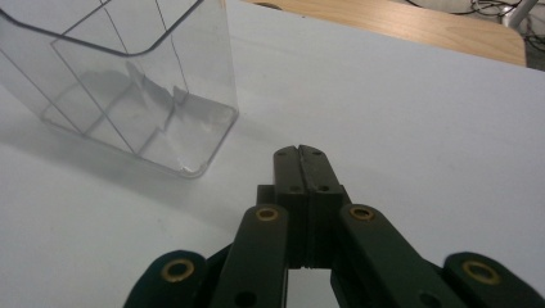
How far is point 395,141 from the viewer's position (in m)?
0.180

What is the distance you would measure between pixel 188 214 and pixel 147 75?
0.079 metres

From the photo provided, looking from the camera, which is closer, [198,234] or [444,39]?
[198,234]

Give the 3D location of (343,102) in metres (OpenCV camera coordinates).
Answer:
(0.051, -0.037, 0.198)

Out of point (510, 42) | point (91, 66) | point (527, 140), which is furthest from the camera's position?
point (510, 42)

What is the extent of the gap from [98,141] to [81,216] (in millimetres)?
50

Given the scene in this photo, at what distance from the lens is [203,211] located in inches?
6.02

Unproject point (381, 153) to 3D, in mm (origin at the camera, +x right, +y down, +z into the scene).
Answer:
(68, 0, 175)

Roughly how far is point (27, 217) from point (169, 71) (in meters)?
0.121

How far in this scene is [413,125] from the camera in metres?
0.188

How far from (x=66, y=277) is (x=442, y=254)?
0.187 metres

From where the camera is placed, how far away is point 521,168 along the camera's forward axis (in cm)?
17.2

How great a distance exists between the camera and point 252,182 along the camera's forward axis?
0.163 m

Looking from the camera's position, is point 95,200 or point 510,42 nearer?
point 95,200

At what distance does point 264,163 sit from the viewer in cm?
17.0

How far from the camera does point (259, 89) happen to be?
0.670 ft

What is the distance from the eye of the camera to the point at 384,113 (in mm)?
193
